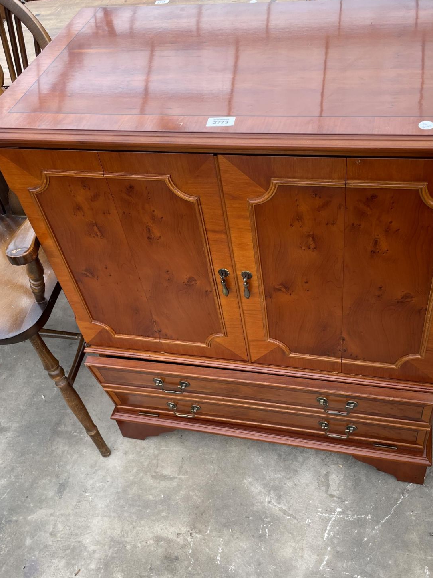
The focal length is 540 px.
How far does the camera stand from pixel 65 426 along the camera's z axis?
6.17 ft

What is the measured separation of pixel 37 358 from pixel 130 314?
2.93ft

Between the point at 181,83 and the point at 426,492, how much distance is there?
1.30 meters

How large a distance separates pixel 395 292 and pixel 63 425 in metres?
1.28

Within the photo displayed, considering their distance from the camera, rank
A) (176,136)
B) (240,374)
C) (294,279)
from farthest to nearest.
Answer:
(240,374) > (294,279) > (176,136)

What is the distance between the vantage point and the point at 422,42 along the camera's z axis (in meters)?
1.07

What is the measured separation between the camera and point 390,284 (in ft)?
3.63

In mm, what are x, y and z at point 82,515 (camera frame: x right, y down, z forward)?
(-409, 693, 1639)

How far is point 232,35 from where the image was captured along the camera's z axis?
4.01 ft

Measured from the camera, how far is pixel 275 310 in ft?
4.10

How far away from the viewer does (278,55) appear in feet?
3.70

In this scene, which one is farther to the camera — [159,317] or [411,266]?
[159,317]

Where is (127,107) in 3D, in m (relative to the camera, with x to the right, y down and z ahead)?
(-0.17, -0.36, 1.07)

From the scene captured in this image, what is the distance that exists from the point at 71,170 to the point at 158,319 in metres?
0.44

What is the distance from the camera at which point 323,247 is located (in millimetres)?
1090

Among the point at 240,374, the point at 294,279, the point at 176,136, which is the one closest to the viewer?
the point at 176,136

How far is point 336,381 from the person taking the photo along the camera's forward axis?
4.41 feet

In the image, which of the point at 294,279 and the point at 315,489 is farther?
the point at 315,489

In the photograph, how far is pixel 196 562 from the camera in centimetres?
149

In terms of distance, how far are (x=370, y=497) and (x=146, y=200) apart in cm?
109

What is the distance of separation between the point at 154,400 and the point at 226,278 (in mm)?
593

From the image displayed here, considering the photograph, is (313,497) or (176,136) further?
(313,497)

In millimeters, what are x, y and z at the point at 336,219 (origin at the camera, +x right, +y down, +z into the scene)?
(232, -135, 1032)
